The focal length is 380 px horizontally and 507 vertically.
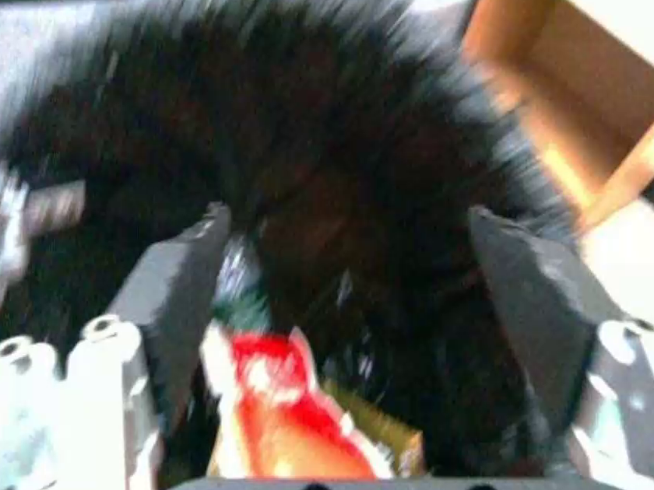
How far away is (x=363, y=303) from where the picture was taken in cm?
32.2

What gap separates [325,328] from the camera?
0.334 metres

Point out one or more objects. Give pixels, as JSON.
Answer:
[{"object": "red-and-white packet", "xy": [282, 404]}]

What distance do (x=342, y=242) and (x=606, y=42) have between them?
911 millimetres

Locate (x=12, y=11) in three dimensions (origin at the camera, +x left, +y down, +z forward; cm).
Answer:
(40.4, -22.6, 47.0)

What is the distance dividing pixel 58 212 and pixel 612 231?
1.002m

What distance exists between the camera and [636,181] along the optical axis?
795 millimetres

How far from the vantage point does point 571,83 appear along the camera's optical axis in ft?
3.071

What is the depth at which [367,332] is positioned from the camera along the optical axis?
1.083ft

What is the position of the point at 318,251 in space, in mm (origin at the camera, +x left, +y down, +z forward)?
(7, 4, 307)

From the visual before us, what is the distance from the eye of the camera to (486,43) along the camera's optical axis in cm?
89.8

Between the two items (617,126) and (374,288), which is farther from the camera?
(617,126)

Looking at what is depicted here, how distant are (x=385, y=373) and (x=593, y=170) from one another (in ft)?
2.345

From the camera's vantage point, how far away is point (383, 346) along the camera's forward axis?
32.2 centimetres

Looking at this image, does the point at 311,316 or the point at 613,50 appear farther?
the point at 613,50

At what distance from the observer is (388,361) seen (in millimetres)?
320

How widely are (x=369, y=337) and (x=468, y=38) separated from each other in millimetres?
730

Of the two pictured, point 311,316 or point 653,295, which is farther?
point 653,295
